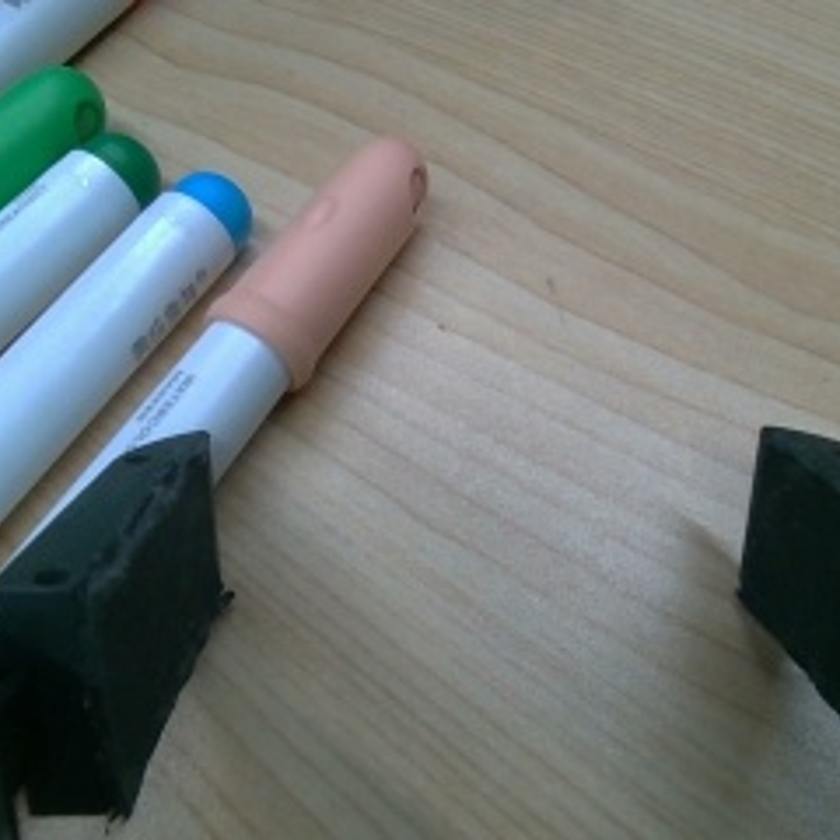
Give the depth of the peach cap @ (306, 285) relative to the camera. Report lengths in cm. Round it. Roughly 12 cm.
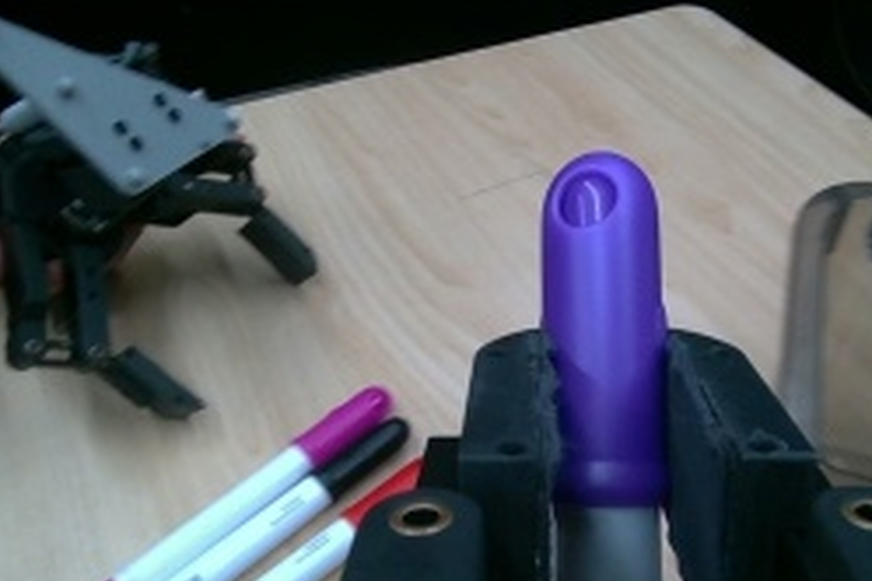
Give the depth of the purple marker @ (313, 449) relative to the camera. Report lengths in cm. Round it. Roughly 31 cm.
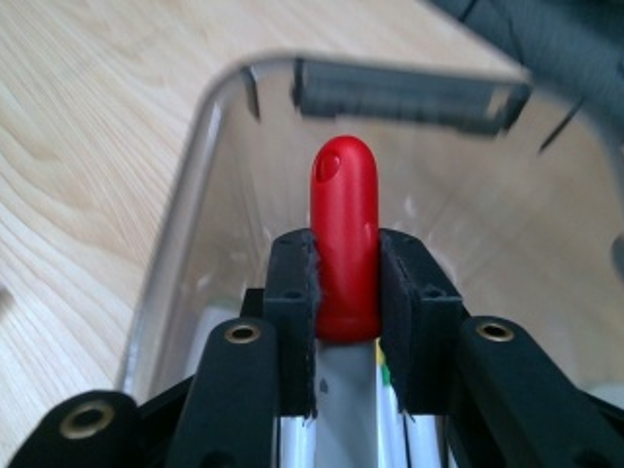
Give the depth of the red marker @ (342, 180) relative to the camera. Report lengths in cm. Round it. Roughly 12 cm.
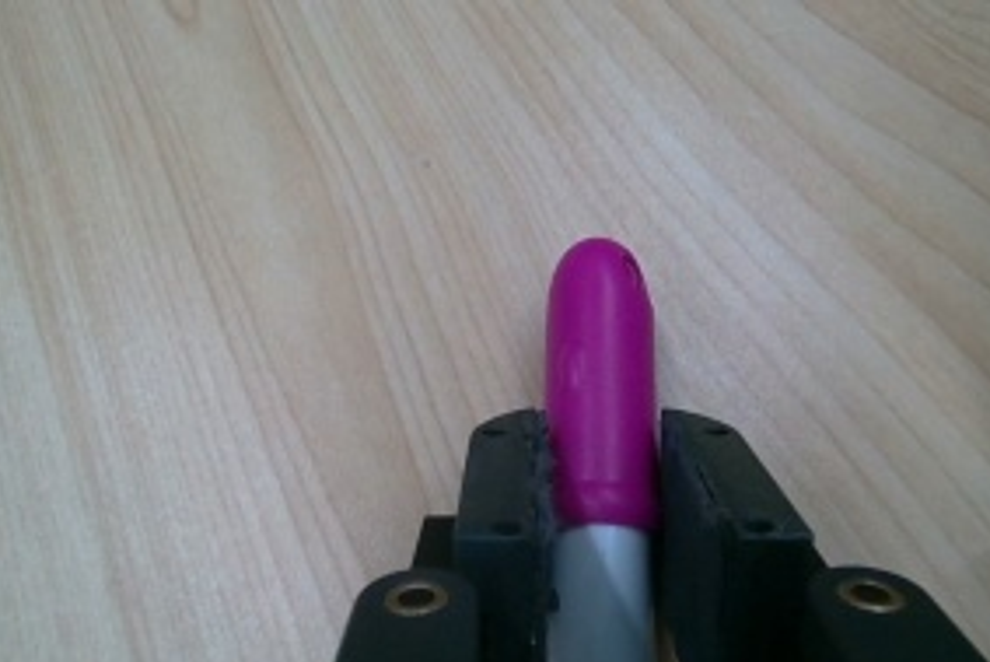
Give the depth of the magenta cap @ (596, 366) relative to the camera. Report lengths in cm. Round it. Roughly 9 cm.
